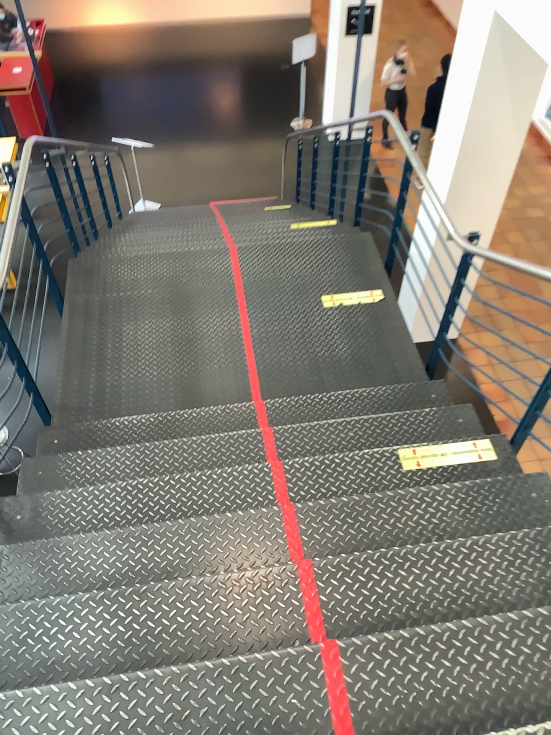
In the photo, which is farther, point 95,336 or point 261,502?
point 95,336

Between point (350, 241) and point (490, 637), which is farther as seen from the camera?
point (350, 241)

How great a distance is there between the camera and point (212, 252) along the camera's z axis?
173 inches

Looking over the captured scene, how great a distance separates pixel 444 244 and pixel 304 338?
1.01m

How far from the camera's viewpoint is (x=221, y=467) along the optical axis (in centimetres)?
264

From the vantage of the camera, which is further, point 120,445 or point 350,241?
point 350,241

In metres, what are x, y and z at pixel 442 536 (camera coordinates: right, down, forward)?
(0.58, 0.61, 2.08)

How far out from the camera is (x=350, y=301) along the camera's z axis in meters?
3.87

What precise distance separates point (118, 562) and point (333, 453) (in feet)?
3.39

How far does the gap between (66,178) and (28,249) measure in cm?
149

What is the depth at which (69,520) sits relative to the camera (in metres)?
2.36

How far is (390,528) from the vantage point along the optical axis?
2150 millimetres

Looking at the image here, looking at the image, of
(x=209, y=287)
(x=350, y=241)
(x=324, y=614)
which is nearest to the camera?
(x=324, y=614)

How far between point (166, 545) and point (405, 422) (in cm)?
132

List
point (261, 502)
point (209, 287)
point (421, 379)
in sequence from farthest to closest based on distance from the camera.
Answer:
point (209, 287) → point (421, 379) → point (261, 502)

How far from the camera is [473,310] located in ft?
9.98

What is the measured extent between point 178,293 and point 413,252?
5.05ft

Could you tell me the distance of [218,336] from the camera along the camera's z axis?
375 cm

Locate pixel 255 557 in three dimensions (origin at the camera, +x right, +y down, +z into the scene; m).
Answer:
(-0.06, 0.67, 2.06)

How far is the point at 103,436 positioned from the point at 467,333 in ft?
6.28

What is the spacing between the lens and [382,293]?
3980 mm

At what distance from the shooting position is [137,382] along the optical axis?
3.51 m

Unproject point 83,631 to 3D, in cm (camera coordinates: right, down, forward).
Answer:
(-56, 79, 177)
